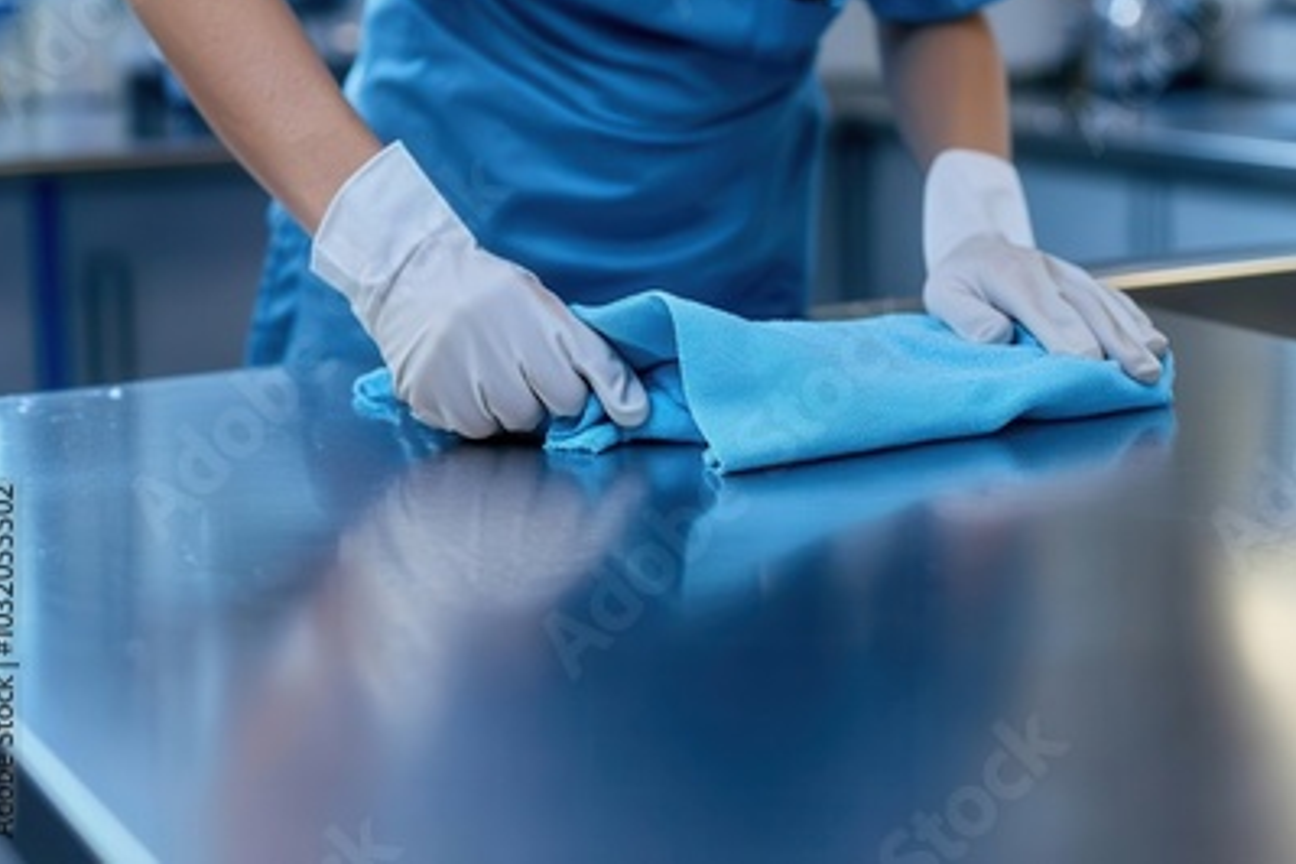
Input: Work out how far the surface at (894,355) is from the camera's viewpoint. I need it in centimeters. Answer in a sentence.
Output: The z-distance from the camera to the surface at (894,355) is 163 centimeters.
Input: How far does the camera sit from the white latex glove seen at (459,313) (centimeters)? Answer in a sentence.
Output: Relative to the camera, the white latex glove seen at (459,313) sits at a depth of 162 centimeters.
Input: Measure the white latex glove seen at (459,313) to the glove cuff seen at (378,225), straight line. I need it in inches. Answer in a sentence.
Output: The real-world distance between the white latex glove seen at (459,313) and the glove cuff seen at (378,225) is approximately 5 inches.
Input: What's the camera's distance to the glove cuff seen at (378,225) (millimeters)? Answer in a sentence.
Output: From the lens, the glove cuff seen at (378,225) is about 1718 millimeters away.
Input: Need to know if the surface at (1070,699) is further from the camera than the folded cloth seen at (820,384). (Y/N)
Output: N
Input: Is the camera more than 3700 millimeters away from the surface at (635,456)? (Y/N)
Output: N
